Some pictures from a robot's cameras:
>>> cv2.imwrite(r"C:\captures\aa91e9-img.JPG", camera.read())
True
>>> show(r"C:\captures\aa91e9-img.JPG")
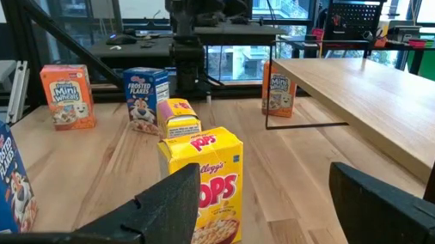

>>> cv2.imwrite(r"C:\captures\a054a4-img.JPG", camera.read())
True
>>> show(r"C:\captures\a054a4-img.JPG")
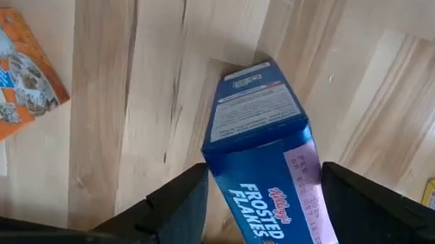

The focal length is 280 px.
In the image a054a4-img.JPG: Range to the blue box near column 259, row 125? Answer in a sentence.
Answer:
I'd say 101 mm.
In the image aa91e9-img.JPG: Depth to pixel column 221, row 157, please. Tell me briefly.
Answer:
Around 259 mm.
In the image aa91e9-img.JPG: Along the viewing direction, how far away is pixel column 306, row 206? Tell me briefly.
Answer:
359 mm or so.
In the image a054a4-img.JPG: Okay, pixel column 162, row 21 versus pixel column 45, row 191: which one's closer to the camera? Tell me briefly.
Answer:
Pixel column 162, row 21.
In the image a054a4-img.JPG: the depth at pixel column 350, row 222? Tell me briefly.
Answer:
Around 78 mm.
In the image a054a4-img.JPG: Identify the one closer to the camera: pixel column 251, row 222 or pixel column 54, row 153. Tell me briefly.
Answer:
Pixel column 251, row 222, by the look of it.
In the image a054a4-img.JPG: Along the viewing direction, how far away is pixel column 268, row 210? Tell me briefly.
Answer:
Somewhere near 108 mm.
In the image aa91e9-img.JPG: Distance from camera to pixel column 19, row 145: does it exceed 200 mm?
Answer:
Yes
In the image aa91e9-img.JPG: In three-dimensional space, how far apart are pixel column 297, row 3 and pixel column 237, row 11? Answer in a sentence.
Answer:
My estimate is 3268 mm.
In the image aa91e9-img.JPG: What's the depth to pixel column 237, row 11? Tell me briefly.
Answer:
Somewhere near 548 mm.
